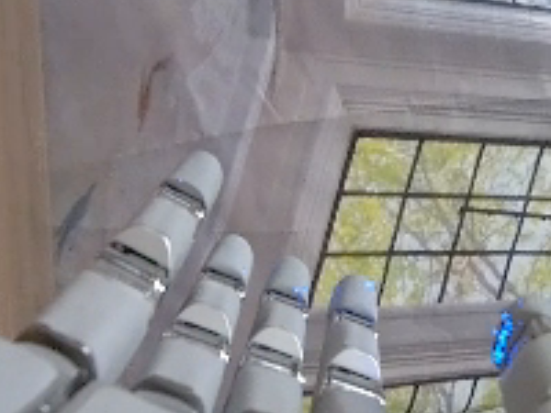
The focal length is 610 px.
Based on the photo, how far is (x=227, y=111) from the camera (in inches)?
21.39

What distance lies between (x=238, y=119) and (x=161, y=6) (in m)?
0.103

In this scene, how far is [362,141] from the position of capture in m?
0.569

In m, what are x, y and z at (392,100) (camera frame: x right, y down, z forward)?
(0.109, -0.087, 0.567)

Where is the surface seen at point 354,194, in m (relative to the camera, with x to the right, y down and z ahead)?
(0.076, -0.008, 0.576)

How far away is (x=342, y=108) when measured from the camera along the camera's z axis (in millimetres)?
559

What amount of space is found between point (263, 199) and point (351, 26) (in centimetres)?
15.9

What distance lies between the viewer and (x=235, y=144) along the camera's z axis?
0.547 meters

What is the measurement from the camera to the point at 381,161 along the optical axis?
57.6 centimetres

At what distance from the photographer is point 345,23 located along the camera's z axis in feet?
1.805

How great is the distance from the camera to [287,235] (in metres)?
0.568

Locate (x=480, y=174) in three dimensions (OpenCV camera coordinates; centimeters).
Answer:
(20.4, -2.7, 60.0)

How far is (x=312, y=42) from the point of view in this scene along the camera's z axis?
548mm

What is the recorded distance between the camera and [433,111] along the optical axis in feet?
1.899
